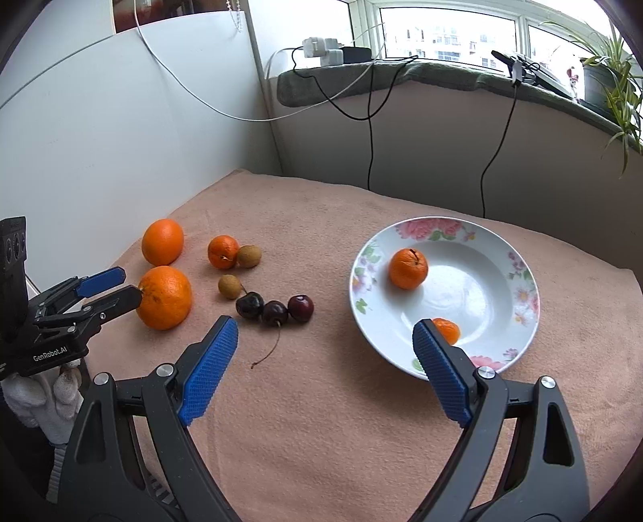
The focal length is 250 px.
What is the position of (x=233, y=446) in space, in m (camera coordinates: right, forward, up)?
(-0.069, 0.138, -0.148)

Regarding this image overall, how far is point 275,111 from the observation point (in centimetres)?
51.5

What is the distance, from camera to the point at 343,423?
14.7cm

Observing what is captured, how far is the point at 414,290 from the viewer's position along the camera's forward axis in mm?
221

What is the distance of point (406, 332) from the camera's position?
0.19 meters

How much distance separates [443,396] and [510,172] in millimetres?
425

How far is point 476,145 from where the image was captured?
0.33m

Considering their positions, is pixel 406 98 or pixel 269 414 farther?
pixel 406 98

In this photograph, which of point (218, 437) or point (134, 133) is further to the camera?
point (134, 133)

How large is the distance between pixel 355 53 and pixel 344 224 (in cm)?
39.0

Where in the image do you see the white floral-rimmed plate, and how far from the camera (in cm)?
(519, 281), 17.9 cm

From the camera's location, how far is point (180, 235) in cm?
32.0

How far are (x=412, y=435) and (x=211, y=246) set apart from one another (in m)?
0.28

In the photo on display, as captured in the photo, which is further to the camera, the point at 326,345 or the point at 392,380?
the point at 326,345

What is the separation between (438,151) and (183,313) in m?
0.46

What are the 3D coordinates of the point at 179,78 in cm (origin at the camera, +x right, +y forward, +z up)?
(-26.4, 31.0, 32.4)

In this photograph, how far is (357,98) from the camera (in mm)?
397

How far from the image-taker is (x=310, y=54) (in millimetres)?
410
